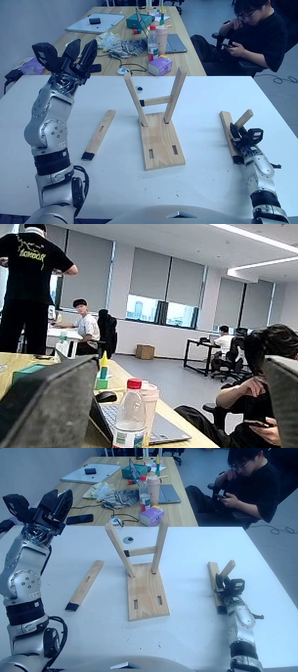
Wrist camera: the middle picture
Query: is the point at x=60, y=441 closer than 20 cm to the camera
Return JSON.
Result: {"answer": true}
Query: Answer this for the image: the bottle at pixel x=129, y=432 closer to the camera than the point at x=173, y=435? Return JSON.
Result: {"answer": true}
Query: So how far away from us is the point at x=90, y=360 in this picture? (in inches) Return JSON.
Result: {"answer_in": 3.7}
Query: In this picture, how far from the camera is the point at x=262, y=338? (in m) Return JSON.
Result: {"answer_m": 1.072}
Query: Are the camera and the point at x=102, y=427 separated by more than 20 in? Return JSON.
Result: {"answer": true}
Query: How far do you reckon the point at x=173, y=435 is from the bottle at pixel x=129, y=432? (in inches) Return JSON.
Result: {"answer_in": 9.6}
